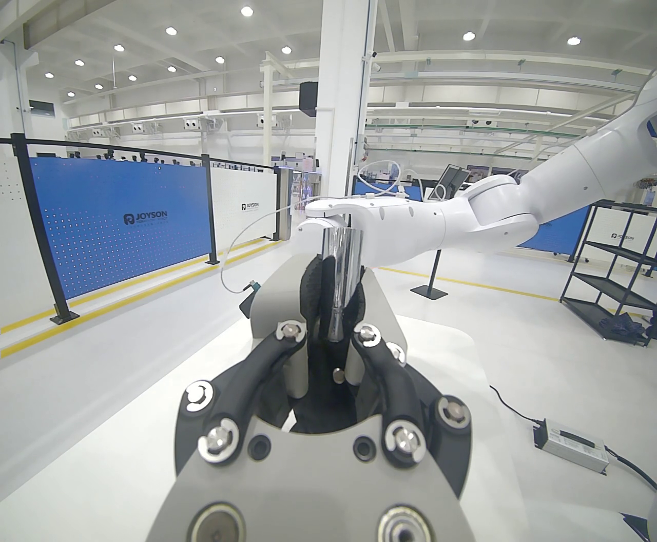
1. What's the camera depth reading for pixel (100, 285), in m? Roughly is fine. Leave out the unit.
1.9
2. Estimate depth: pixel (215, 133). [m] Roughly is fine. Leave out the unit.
5.8
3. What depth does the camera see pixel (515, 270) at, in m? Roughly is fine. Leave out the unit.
3.4
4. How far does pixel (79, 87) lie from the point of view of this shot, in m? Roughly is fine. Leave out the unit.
5.1
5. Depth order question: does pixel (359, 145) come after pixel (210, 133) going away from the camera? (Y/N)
N.
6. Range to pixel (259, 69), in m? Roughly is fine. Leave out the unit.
5.3
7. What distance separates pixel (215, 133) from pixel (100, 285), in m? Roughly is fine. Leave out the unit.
5.3
